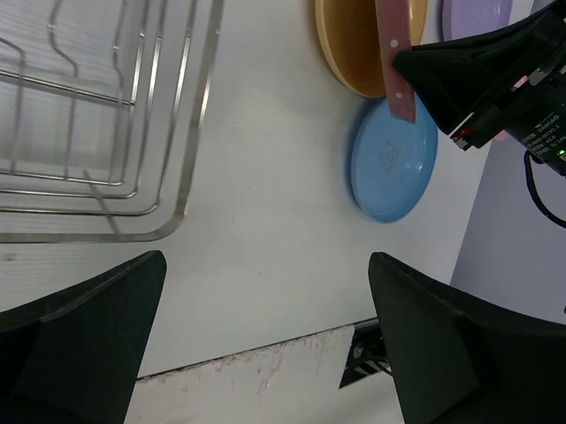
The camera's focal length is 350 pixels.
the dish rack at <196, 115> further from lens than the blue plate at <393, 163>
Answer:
Nope
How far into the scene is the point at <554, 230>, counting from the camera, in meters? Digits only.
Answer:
0.70
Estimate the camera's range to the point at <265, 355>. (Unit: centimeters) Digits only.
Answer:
46
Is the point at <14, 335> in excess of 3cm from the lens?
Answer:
Yep
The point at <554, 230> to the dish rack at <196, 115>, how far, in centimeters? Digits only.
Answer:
75
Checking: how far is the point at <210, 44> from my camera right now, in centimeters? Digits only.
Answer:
31
